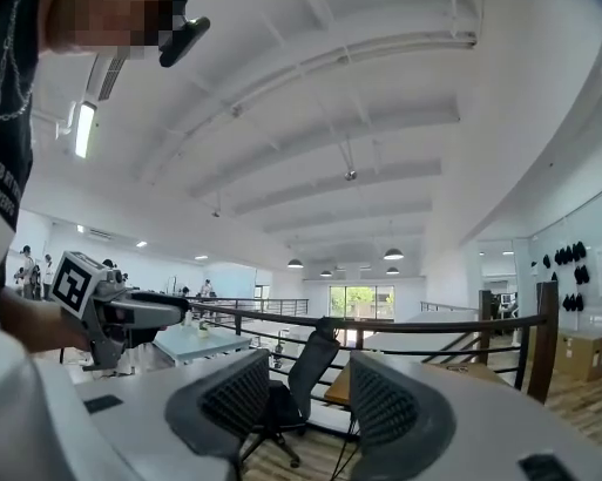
What depth does the camera see the spot at <248, 154> at?
A. 4.78 m B. 3.07 m
Answer: B. 3.07 m
I'm trying to figure out if the spot at <180, 238> or the spot at <379, 304> is closer to the camera. Which?
A. the spot at <379, 304> B. the spot at <180, 238>
Answer: B. the spot at <180, 238>
Kindly provide the distance between the spot at <364, 122> and the spot at <248, 154>.
A. 2.02 m B. 3.13 m C. 1.30 m
Answer: A. 2.02 m
Taking depth into account, what's the distance between the spot at <379, 304> and the spot at <414, 284>?
A. 1.58 m B. 0.66 m C. 1.02 m
Answer: A. 1.58 m
